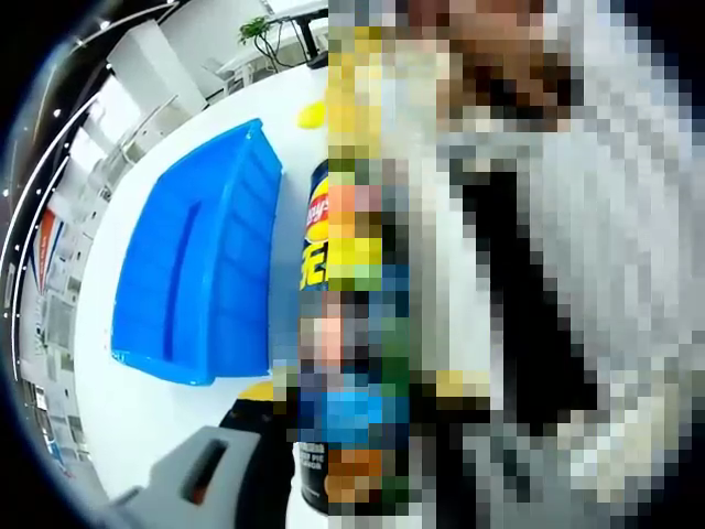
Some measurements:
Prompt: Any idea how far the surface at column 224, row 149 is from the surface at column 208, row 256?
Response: 15.1 cm

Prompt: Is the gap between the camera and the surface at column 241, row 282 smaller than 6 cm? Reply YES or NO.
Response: NO

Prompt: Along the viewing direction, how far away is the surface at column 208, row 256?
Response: 11.4 cm

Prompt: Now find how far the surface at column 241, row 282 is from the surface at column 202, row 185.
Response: 18.4 cm

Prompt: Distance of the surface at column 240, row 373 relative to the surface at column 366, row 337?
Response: 9.1 cm

